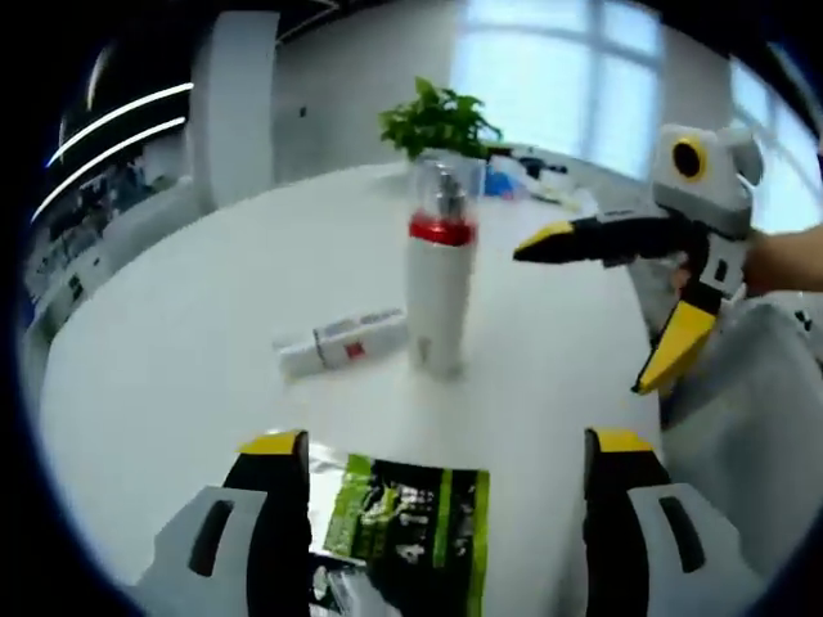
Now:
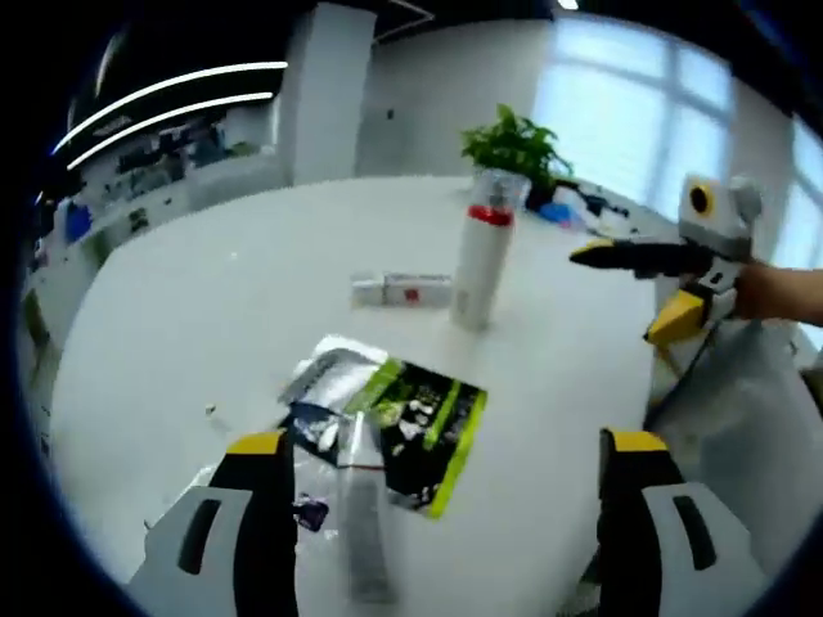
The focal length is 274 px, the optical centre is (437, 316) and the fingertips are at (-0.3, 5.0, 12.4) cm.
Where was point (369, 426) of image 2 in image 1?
[362, 564]
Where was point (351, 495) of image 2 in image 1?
out of view
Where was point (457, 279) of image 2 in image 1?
[411, 318]
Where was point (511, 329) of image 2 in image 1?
[485, 364]
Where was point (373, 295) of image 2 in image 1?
[308, 362]
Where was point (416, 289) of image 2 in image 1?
[359, 342]
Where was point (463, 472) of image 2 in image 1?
[485, 588]
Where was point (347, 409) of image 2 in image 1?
[327, 545]
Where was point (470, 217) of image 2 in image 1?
[416, 236]
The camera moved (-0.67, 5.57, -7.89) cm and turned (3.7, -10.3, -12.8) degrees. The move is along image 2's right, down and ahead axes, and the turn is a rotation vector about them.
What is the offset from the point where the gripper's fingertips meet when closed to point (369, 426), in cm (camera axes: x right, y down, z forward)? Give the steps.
Same point in image 1: (362, 564)
Lens distortion: too large to triangulate
Depth by eye ~ 16.7 cm
Right of the camera ~ -4.5 cm
Down from the camera ~ 7.3 cm
From the fingertips = (right, down, depth) - fingertips = (-4.5, 7.3, 16.7) - (-0.3, 5.0, 12.4) = (-4.2, 2.3, 4.3) cm
Between the fingers? no
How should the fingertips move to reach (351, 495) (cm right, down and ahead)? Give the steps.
Same point in image 1: out of view, so can't triangulate
Depth by eye ~ 11.7 cm
Right of the camera ~ -4.5 cm
Down from the camera ~ 9.5 cm
From the fingertips = (right, down, depth) - fingertips = (-4.5, 9.5, 11.7) - (-0.3, 5.0, 12.4) = (-4.2, 4.5, -0.7) cm
Between the fingers? no
